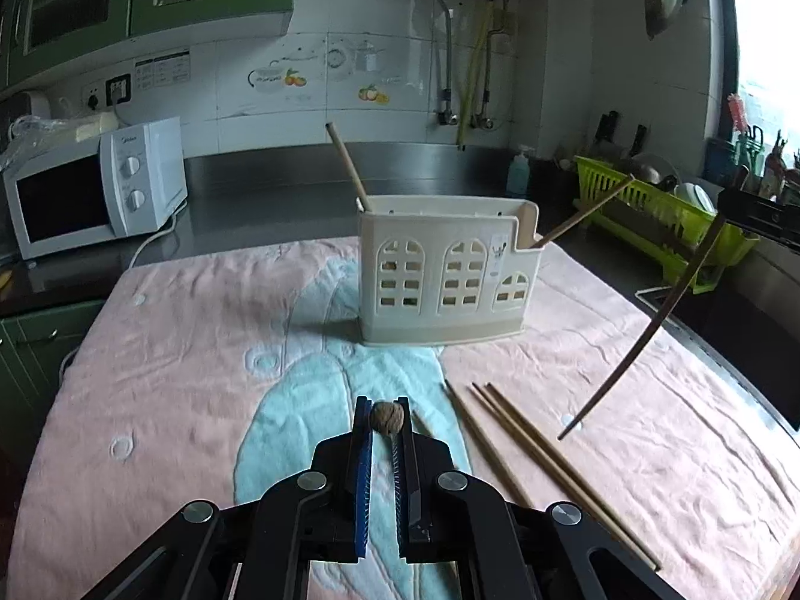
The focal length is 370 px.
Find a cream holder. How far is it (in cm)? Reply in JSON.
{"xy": [449, 280], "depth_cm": 35.2}
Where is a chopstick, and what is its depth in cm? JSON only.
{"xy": [387, 418], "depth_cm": 11.2}
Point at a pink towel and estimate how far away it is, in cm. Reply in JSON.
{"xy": [170, 382], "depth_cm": 31.8}
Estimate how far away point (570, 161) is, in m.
1.03
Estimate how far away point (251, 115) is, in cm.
91.8
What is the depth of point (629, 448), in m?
0.27
